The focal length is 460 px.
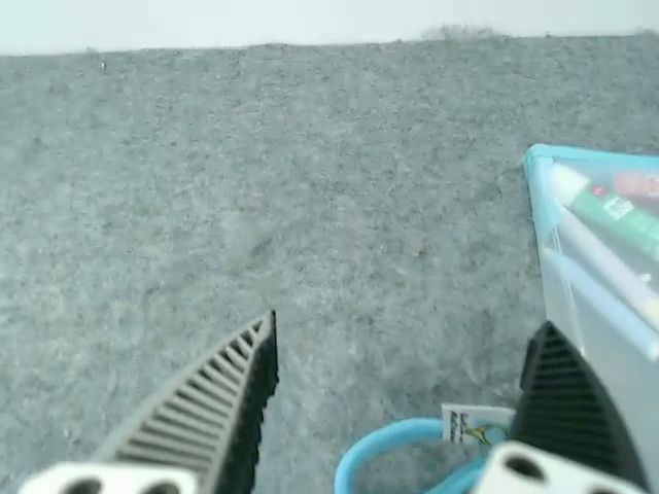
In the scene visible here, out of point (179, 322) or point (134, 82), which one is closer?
point (179, 322)

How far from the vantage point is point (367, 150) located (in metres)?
0.319

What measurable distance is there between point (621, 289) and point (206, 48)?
365 millimetres

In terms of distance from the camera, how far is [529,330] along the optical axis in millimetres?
231

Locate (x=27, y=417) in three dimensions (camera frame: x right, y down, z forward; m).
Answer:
(-0.143, 0.081, 0.222)

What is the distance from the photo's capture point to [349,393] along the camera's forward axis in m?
0.218

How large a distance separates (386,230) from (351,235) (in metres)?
0.021

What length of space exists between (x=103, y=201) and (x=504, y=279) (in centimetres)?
25.2

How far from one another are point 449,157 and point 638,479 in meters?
0.258

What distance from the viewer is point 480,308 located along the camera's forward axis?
9.47 inches

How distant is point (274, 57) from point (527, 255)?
265mm

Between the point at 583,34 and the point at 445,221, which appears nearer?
the point at 445,221

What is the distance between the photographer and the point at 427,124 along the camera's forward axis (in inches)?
13.08

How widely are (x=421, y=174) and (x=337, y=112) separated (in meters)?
0.087

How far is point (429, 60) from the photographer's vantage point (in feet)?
1.244

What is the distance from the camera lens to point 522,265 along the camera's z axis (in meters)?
0.255

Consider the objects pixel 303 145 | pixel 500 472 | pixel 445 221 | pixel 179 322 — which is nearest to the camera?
pixel 500 472

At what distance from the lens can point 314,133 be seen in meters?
0.333

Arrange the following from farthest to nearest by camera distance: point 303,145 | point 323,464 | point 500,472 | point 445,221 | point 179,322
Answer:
1. point 303,145
2. point 445,221
3. point 179,322
4. point 323,464
5. point 500,472

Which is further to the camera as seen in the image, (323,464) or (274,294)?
(274,294)

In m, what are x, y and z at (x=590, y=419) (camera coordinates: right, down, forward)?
(0.049, 0.032, 0.087)

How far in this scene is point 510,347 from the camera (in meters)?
0.227

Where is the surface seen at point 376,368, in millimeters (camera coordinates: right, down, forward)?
(24, 58, 224)
